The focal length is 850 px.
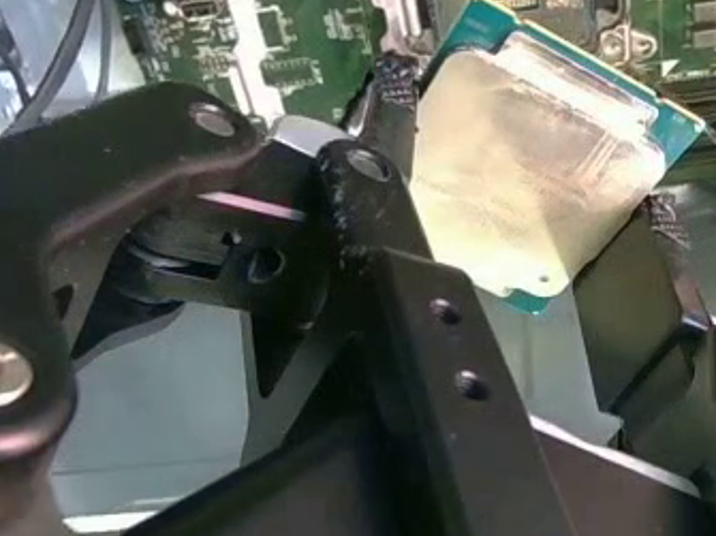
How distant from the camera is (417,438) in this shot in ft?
0.234

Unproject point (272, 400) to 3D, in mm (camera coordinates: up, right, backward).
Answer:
(-16, -10, -104)

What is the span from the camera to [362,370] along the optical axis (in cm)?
8.7

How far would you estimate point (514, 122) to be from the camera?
13.5 cm

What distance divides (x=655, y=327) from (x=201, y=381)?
21.0cm

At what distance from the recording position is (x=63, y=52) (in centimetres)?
27.7

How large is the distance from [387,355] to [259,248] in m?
0.033

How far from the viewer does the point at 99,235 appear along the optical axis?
0.280 ft

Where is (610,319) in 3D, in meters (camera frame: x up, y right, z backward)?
(-0.009, 0.042, -0.138)

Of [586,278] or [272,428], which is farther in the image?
[586,278]

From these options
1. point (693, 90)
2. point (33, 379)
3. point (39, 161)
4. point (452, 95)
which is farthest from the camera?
point (693, 90)

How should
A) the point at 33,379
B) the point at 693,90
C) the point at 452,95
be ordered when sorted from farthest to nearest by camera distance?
1. the point at 693,90
2. the point at 452,95
3. the point at 33,379

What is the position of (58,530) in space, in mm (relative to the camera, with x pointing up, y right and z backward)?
(-19, -22, -66)

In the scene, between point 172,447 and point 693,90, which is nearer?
point 172,447

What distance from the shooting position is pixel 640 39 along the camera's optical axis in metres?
0.298

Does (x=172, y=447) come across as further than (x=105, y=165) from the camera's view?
Yes

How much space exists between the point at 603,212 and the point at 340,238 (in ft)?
0.212

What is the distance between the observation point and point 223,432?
281 mm

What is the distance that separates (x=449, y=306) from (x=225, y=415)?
213 millimetres

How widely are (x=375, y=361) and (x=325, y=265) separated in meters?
0.023

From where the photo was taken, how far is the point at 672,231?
5.47 inches

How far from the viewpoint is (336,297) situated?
0.096 meters

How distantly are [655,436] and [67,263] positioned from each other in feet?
0.252
